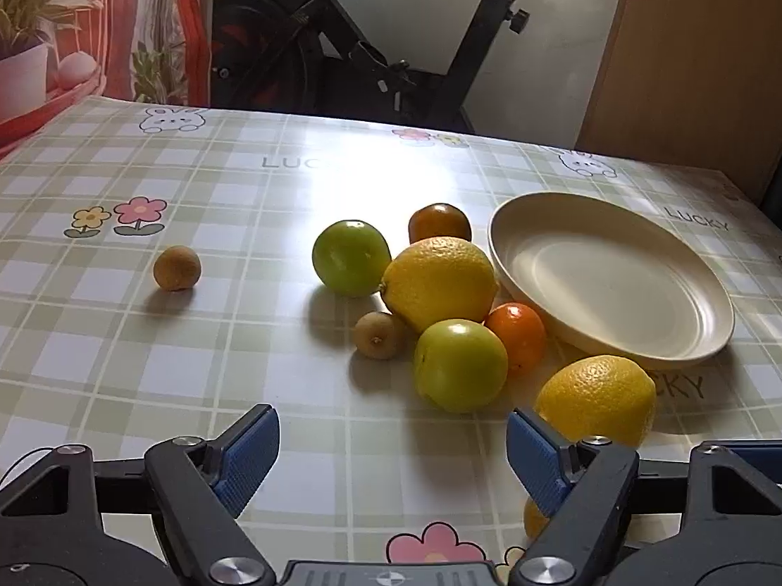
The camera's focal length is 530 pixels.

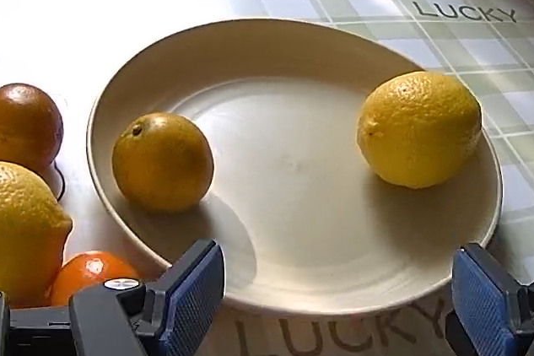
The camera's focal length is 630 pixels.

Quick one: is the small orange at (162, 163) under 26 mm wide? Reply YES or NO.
NO
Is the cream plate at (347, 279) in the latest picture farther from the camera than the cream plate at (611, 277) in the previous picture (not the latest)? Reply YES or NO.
NO
